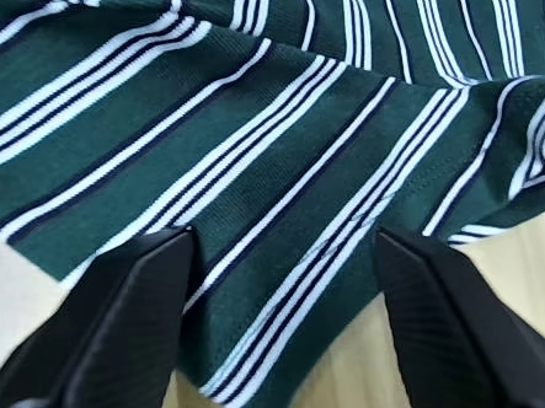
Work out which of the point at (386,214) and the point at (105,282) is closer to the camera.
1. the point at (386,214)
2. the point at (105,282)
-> 2.
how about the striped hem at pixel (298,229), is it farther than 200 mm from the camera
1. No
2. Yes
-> 1.
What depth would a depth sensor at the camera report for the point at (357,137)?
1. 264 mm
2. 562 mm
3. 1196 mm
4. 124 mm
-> 4.
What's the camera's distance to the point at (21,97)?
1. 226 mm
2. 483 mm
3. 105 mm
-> 3.
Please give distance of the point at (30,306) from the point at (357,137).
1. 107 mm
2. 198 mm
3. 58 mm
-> 1.
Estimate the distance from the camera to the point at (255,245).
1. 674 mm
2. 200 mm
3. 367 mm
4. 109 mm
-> 4.
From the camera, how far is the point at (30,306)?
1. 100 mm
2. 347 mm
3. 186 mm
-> 1.
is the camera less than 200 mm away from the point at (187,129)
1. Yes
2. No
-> 1.
